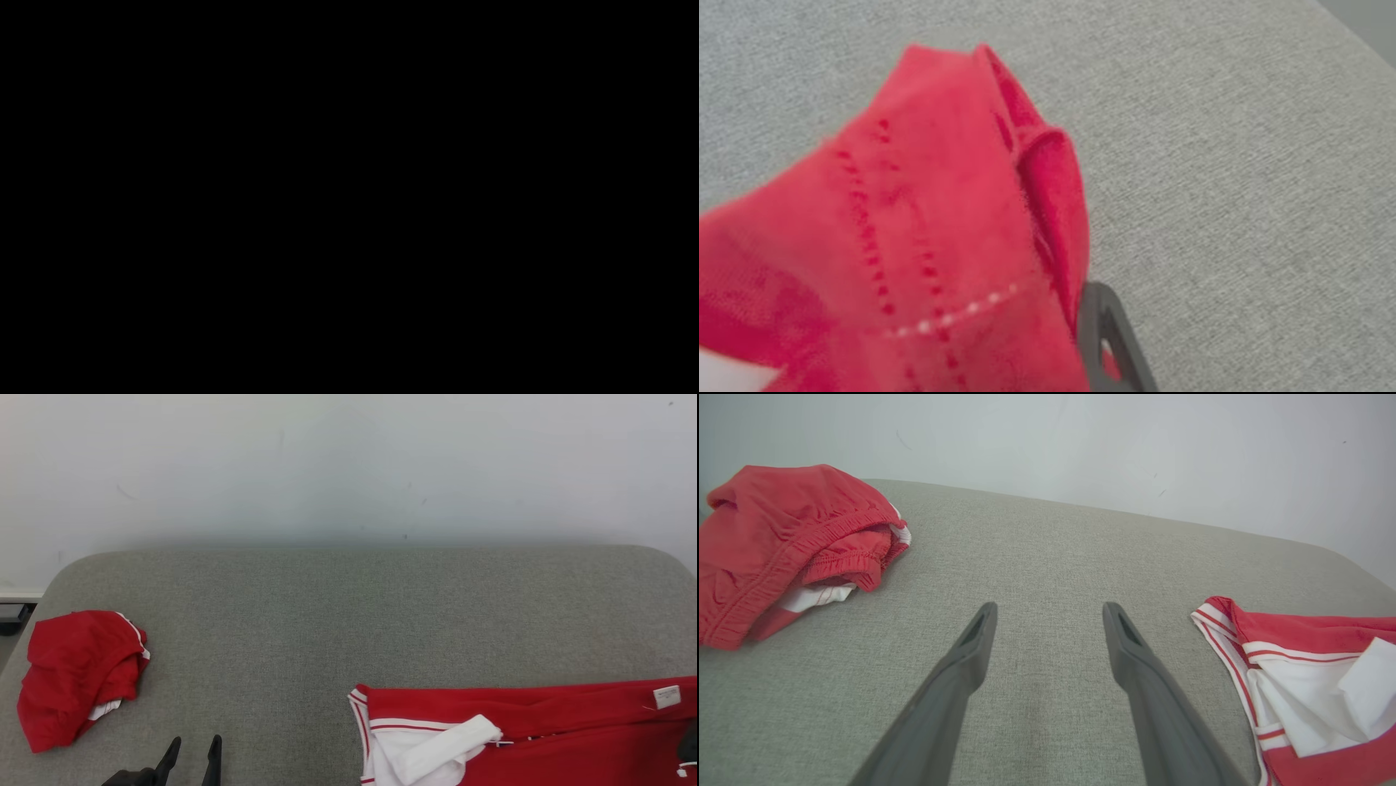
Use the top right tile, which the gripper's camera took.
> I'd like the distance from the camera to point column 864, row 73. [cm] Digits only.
23.5
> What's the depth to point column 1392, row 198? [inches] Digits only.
8.0
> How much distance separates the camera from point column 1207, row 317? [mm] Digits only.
180
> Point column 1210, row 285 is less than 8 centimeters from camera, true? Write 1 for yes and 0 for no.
0
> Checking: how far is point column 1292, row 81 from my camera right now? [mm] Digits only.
234
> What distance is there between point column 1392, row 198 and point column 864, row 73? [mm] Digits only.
193
